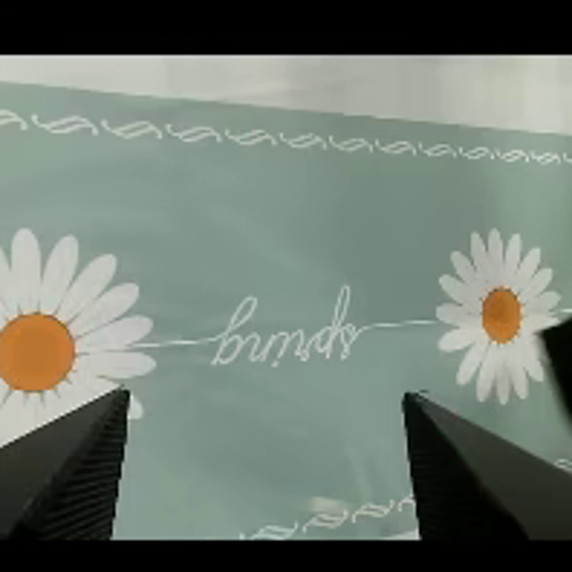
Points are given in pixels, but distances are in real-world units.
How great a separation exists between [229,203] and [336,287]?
84 mm

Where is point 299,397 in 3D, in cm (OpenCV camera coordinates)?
(0.8, 6.5, 40.1)

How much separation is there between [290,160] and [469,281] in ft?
0.505

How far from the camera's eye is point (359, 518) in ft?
1.364

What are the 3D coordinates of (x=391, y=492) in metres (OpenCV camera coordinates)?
(0.066, 0.129, 0.429)

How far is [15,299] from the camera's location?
0.329m

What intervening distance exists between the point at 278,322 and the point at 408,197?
0.126 metres

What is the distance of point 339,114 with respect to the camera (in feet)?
1.408

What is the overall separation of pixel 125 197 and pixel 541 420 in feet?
1.086

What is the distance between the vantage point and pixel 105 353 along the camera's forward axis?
0.348 metres

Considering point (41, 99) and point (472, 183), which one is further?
point (472, 183)

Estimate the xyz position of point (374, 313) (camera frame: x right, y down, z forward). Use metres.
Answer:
(0.055, 0.017, 0.432)

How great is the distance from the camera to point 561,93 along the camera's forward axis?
52.7 cm

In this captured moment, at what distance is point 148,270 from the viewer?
36.3 centimetres

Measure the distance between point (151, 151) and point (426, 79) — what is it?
201mm

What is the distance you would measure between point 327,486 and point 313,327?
0.094 metres

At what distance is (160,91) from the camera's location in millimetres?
374

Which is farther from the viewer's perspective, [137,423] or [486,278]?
[486,278]

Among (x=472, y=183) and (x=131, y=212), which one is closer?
(x=131, y=212)

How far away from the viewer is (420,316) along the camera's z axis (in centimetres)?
44.9

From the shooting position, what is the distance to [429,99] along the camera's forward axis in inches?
18.30
